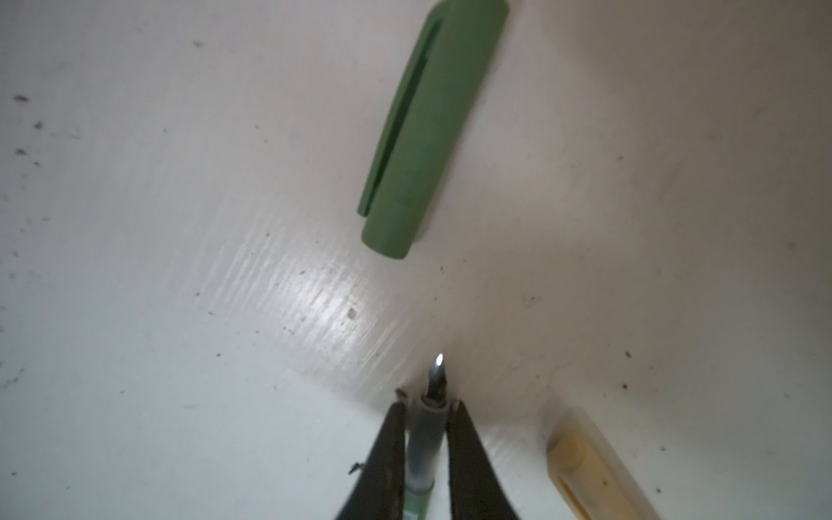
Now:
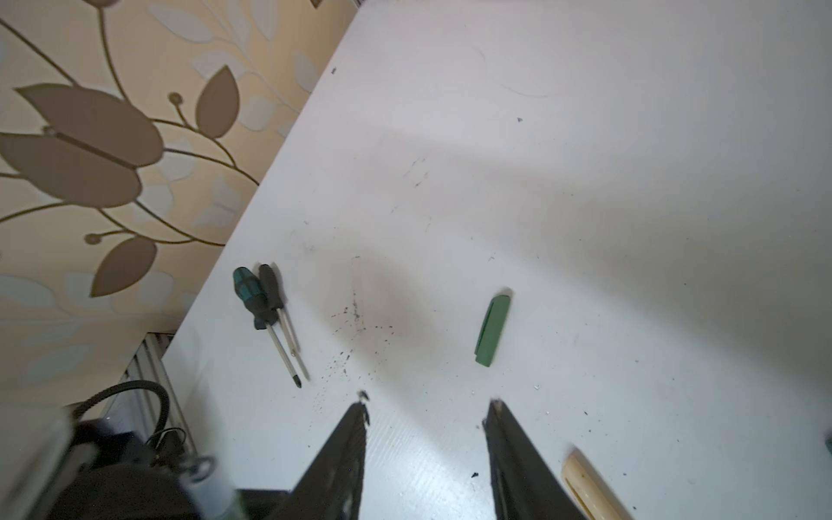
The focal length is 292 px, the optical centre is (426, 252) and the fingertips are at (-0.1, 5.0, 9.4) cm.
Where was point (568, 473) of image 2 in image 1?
[575, 479]
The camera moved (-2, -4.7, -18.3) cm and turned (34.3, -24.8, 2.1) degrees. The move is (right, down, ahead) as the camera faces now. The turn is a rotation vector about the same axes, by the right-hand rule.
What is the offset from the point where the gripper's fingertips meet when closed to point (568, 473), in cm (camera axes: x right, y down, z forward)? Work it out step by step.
Match in image 1: (575, 479)
Lens distortion: small
Corrected for the turn = (575, 479) rotated by (-34.3, 24.8, -2.1) degrees = (2483, 3088)
Shift in y = 3088 - 473 = 2615 px
Pixels from centre = 3088 - 252 = 2836 px
Depth = (focal length * move down - pixels from centre * move ahead) / shift = (292 * (-4.7) - 2836 * (-18.3)) / 2615 = (-1372.4 - (-51898.8)) / 2615 = 50526.4 / 2615 = 19.3 cm
Right of the camera: about 9.4 cm
Down from the camera: about 13.8 cm
From the fingertips = (right, down, depth) - fingertips = (9.4, 13.8, 19.3) - (-0.1, 5.0, 9.4) = (9.5, 8.8, 9.9) cm
Is that point where the fingertips would close? no
